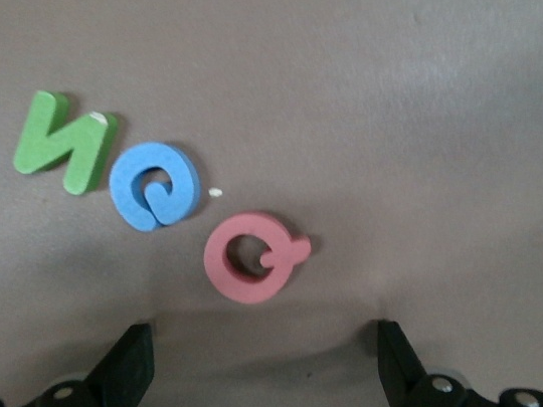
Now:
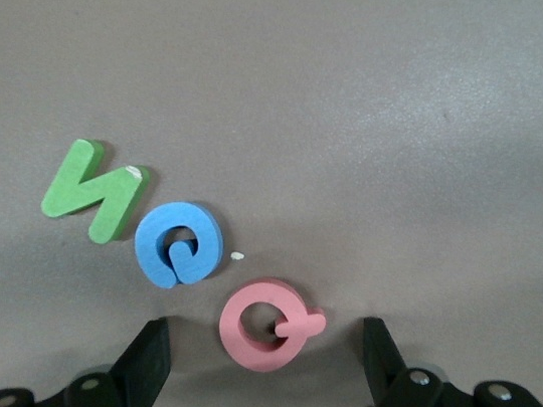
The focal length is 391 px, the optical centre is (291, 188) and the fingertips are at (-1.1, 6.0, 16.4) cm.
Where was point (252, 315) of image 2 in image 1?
[237, 251]
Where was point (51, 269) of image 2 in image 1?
[37, 228]
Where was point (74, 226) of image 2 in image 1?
[51, 181]
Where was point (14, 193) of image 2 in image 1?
out of view
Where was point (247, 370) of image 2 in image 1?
[239, 304]
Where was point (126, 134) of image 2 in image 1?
[88, 82]
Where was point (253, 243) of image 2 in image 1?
[230, 178]
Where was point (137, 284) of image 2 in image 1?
[120, 233]
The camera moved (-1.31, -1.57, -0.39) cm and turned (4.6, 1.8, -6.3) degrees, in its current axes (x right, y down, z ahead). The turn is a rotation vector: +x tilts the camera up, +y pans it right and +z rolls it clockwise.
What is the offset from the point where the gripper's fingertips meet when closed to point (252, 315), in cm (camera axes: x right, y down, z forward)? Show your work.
In image 1: (237, 251)
Lens distortion: small
Without the rotation = (237, 251) rotated by (-4.6, -1.8, 6.3) degrees = (215, 277)
Disparity in y = 277 - 315 = -38 px
Pixels from centre = 277 - 188 = 89 px
Depth = (focal length * move down - pixels from centre * move ahead) / disparity = (391 * (-1.57) - 89 * (-0.39)) / (-38) = (-613.87 - (-34.71)) / (-38) = -579.16 / (-38) = 15.2 cm
Right of the camera = (x - centre x) * depth / focal length = (252 - 291) * 15.2 / 391 = -1.5 cm
Down from the camera = (y - centre y) * depth / focal length = (315 - 188) * 15.2 / 391 = 4.9 cm
Offset = (right, down, depth) - fingertips = (-1.5, 4.9, 15.2) - (-1.1, 6.0, 16.4) = (-0.4, -1.1, -1.2) cm
Between the fingers? maybe
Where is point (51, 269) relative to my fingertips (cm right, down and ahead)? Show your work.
In image 1: (37, 228)
Lens distortion: small
Without the rotation = (37, 228) rotated by (-4.6, -1.8, 6.3) degrees = (12, 231)
Disparity in x = 12 - 51 = -39 px
Pixels from centre = 12 - 291 = -279 px
Depth = (focal length * move right - pixels from centre * move ahead) / disparity = (391 * (-1.31) - (-279) * (-0.39)) / (-39) = (-512.21 - 108.81) / (-39) = -621.02 / (-39) = 15.9 cm
Right of the camera ~ -9.9 cm
Down from the camera ~ 3.4 cm
Offset = (right, down, depth) - fingertips = (-9.9, 3.4, 15.9) - (-1.1, 6.0, 16.4) = (-8.8, -2.6, -0.5) cm
Between the fingers? no
